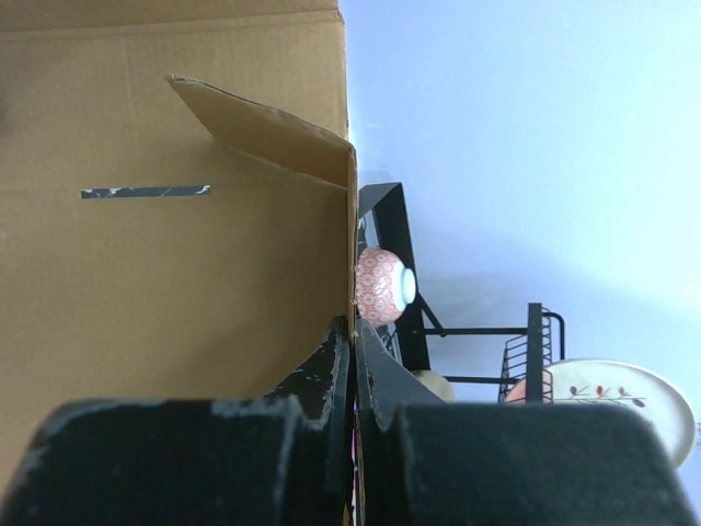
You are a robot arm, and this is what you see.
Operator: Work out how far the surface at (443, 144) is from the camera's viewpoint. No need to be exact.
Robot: Somewhere near 586 millimeters.
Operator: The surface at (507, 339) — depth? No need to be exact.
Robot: It's 666 millimeters away.
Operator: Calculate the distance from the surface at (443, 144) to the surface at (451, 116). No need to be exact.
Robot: Approximately 38 millimeters.
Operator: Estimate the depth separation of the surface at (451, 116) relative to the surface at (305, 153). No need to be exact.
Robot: My estimate is 398 millimeters.
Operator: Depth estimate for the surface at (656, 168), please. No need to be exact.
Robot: It's roughly 501 millimeters from the lens.
